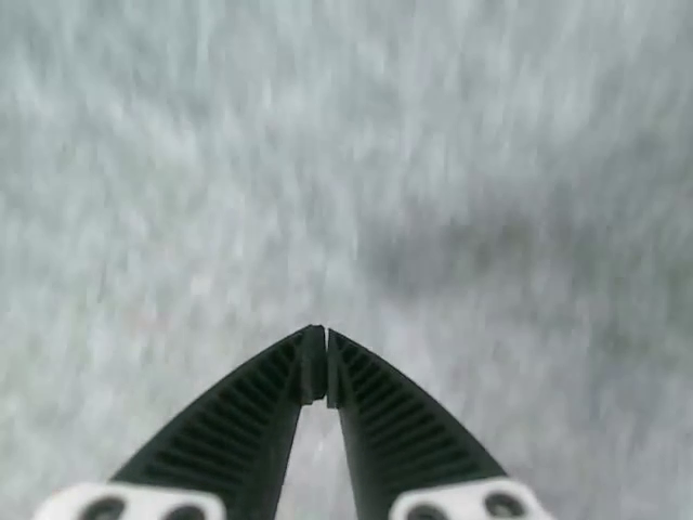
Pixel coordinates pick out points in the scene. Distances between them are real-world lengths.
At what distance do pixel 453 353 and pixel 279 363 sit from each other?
0.204 ft

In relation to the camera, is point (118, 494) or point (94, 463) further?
point (94, 463)

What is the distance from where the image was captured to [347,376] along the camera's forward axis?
110 millimetres

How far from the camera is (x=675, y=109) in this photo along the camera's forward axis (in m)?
0.119

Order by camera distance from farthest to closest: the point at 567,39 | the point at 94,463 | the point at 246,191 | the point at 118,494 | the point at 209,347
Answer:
the point at 94,463, the point at 209,347, the point at 246,191, the point at 567,39, the point at 118,494

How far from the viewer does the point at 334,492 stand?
182 millimetres

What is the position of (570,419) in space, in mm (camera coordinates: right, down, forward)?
(71, 53, 163)

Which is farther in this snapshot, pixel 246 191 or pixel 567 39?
pixel 246 191

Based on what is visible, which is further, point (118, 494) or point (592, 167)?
point (592, 167)

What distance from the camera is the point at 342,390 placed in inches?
4.27

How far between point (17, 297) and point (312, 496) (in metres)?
0.122

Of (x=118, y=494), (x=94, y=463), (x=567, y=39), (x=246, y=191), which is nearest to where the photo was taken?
(x=118, y=494)

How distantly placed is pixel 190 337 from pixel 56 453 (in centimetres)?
7.9

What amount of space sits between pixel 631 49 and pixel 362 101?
64 mm

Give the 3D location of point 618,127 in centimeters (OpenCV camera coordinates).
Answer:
(6.5, -3.3, 12.1)

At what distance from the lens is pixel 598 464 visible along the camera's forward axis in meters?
0.171

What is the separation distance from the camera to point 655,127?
0.121 m

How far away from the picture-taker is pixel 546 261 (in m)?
0.138

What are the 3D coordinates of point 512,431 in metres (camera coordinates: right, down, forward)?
(0.053, 0.058, 0.166)

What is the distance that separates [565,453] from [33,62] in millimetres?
198

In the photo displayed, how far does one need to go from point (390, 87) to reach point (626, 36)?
55 millimetres

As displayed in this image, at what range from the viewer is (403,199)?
0.434 feet

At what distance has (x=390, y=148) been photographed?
0.126 meters
